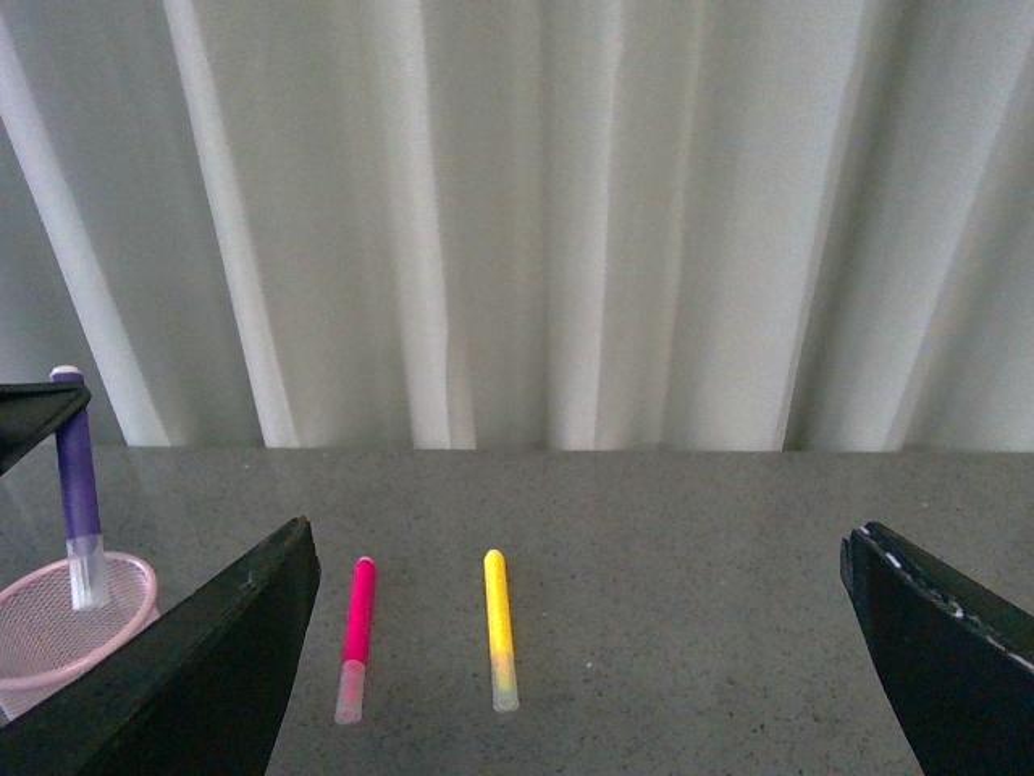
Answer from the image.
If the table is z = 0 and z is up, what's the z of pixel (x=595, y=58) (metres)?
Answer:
About 0.351 m.
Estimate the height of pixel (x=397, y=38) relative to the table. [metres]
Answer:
About 0.365 m.
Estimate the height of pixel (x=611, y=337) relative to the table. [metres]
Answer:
About 0.122 m.
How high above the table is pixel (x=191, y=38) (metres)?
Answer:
About 0.366 m.
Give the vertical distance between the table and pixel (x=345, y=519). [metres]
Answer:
About 0.000 m.
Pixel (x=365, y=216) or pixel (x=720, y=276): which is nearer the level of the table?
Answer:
Pixel (x=720, y=276).
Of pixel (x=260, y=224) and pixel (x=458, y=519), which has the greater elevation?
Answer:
Pixel (x=260, y=224).
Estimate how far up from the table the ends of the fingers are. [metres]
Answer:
About 0.293 m.
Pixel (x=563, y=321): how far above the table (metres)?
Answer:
About 0.133 m.
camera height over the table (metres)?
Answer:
About 0.361 m.
